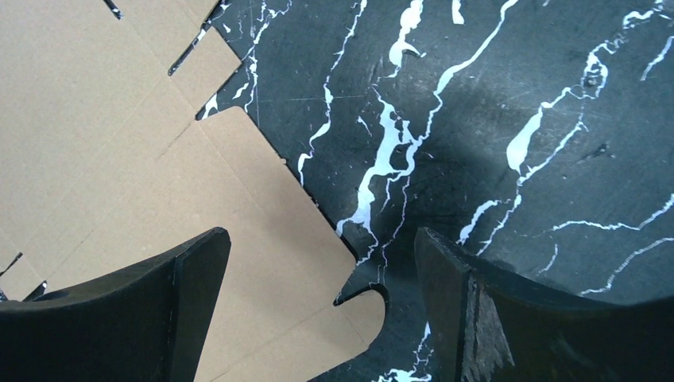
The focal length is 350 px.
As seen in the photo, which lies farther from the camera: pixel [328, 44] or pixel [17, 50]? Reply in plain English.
I think pixel [17, 50].
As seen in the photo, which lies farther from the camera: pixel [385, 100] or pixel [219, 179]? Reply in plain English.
I think pixel [219, 179].
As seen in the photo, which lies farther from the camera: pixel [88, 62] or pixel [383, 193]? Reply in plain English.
I think pixel [88, 62].
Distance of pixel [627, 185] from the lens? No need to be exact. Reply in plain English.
14 centimetres.
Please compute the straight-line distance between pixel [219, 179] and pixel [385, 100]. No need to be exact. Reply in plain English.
approx 10 centimetres
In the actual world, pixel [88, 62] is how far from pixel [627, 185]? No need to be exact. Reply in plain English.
I get 29 centimetres.
